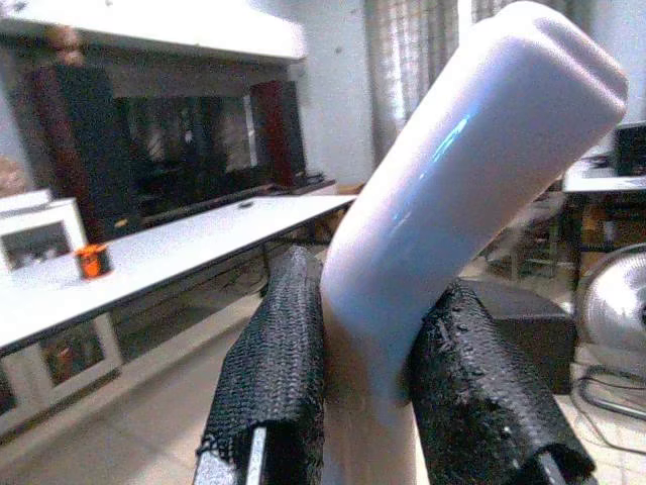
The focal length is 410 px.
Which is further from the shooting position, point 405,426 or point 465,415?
point 405,426

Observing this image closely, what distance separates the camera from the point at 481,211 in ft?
0.210

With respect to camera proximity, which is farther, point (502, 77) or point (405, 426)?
point (405, 426)

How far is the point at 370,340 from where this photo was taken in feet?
0.232

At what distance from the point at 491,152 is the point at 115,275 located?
44.34 inches

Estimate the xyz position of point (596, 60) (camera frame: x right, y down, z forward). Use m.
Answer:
(0.042, -0.027, 0.062)

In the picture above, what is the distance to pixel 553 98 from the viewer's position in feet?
0.193

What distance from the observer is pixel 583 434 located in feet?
3.657

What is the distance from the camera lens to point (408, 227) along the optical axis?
0.065 meters

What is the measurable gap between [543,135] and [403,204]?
0.023 m

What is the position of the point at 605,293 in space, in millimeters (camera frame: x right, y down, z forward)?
(848, 166, 1212)

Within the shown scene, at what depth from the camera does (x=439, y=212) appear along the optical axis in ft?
0.208

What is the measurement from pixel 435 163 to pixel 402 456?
62 mm

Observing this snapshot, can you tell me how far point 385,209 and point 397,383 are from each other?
33mm

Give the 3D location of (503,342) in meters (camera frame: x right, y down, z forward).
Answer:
(0.029, 0.017, 0.066)

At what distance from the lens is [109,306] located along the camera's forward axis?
879 mm

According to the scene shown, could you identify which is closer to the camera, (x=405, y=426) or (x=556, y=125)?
(x=556, y=125)

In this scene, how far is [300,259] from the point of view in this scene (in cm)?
8.9

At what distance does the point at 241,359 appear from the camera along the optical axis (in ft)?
0.203
